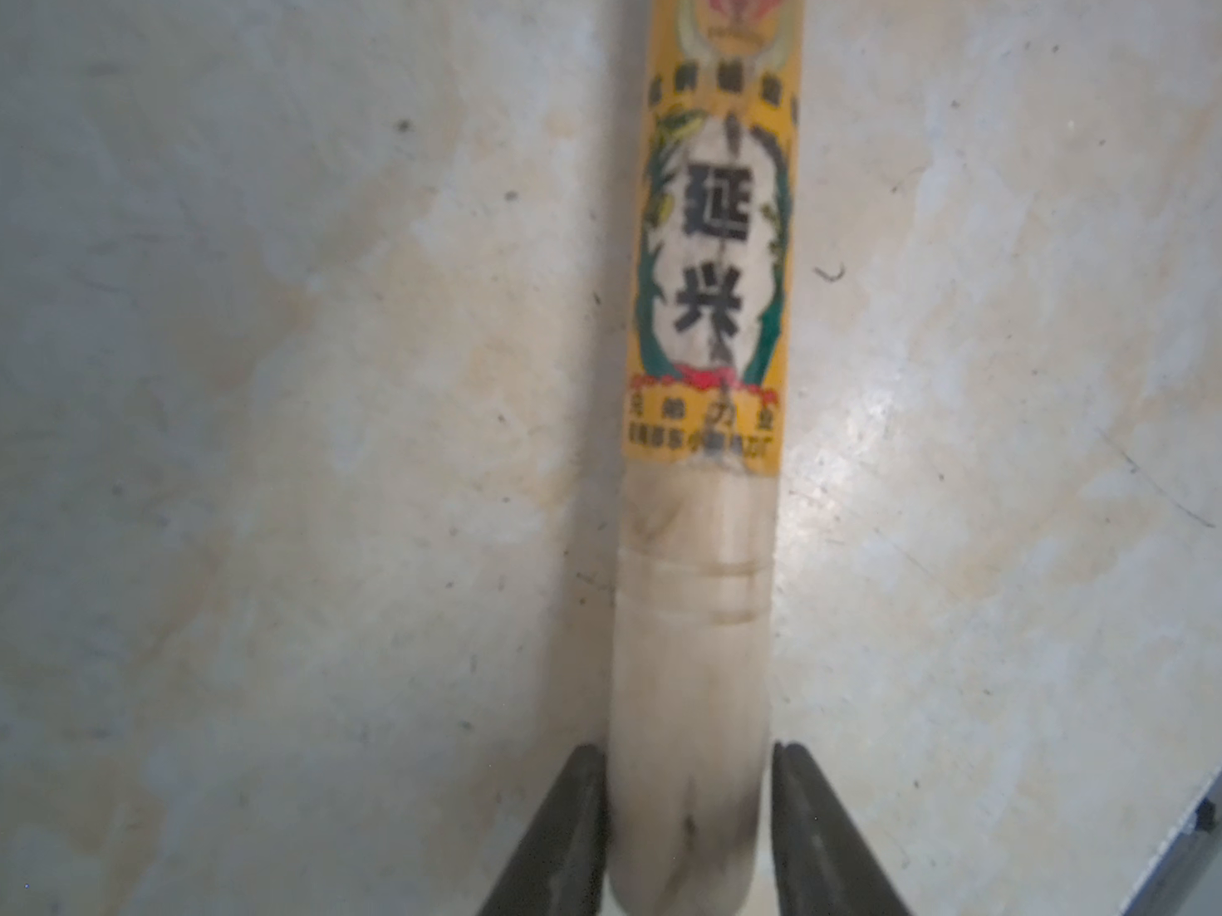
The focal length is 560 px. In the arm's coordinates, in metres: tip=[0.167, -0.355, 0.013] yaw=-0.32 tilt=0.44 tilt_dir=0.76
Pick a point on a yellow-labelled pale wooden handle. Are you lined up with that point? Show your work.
Yellow-labelled pale wooden handle: at (708, 332)
Spot straight below the gripper: (675, 762)
Error right in the image: about 0.000 m
Error up in the image: about 0.065 m
Image right, in the arm's axes = (cos(yaw), sin(yaw)) = (cos(-0.32), sin(-0.32)) = (0.949, -0.315)
Image up, in the arm's axes = (-sin(yaw), cos(yaw)) = (0.315, 0.949)
Move = error right * image right + error up * image up = 0.000 * (0.949, -0.315) + 0.065 * (0.315, 0.949) = (0.020, 0.062) m
Target = tip + move = (0.167, -0.355) + (0.020, 0.062) = (0.187, -0.293) m
Length of the move = sqrt(0.020^2 + 0.062^2) = 0.065 m
Lined up (within 0.02 m)? 0.065 >= 0.02, so no
